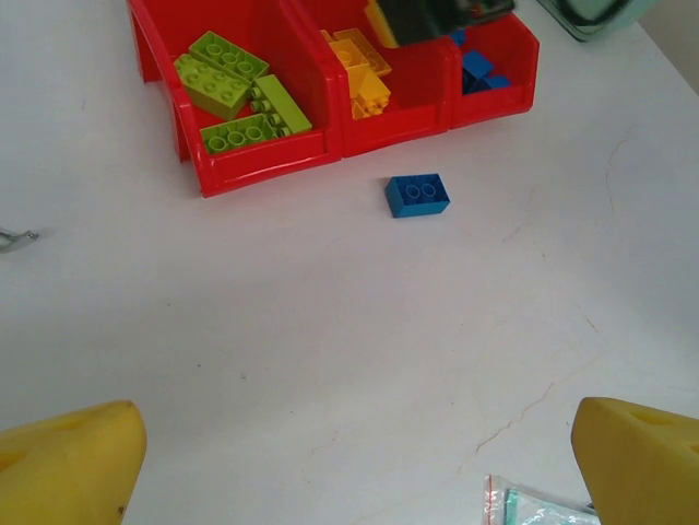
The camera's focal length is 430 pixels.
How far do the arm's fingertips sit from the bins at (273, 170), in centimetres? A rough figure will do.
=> 26 centimetres
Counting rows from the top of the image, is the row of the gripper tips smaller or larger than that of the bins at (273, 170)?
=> larger
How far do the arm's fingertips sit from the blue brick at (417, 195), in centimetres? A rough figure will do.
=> 29 centimetres
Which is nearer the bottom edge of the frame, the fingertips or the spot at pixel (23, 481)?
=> the spot at pixel (23, 481)
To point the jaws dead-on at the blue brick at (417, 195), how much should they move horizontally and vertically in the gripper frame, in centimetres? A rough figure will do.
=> 5 centimetres right; 4 centimetres down
